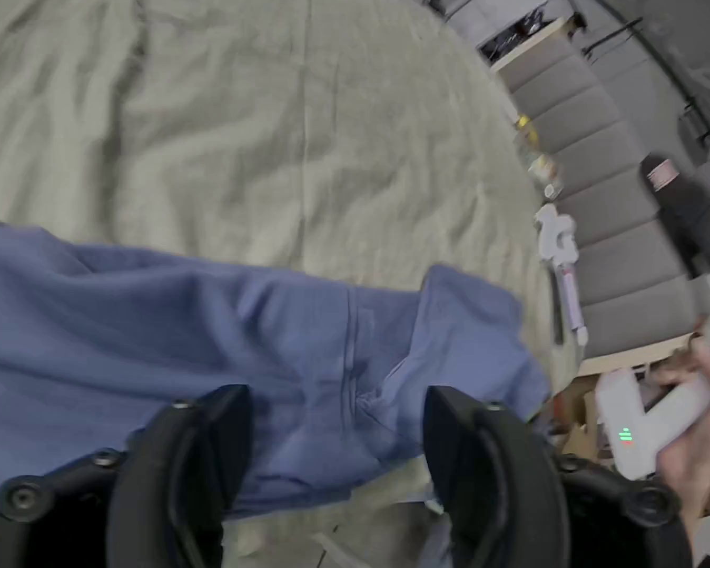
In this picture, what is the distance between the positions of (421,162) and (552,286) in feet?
1.418

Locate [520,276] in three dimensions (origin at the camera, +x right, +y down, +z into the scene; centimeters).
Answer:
(26.7, -0.8, 43.9)

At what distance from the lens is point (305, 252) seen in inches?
7.66

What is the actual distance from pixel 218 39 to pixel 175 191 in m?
0.158

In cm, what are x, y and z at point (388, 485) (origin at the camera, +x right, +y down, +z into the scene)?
(2.6, 14.9, 19.0)

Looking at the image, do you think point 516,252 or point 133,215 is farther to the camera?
point 516,252

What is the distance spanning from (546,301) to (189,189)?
0.588 meters

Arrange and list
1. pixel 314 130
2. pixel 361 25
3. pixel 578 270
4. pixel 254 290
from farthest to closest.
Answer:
1. pixel 578 270
2. pixel 361 25
3. pixel 314 130
4. pixel 254 290

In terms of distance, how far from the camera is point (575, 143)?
71.2 cm

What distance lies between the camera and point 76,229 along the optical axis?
0.104 meters

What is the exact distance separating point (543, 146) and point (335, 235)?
970 millimetres

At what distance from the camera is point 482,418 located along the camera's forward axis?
0.261ft

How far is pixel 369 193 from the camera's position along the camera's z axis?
0.811ft

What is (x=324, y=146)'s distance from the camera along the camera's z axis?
226mm

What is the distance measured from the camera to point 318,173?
0.216m

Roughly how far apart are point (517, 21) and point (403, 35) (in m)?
2.474

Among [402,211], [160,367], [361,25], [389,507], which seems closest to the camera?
[160,367]

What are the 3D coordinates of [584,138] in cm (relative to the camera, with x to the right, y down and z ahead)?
(72.9, -43.3, 68.6)

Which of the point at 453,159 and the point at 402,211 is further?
the point at 453,159

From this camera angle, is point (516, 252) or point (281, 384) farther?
point (516, 252)

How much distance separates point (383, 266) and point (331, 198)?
67 millimetres

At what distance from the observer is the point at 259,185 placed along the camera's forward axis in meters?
0.181

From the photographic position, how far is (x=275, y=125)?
199 mm
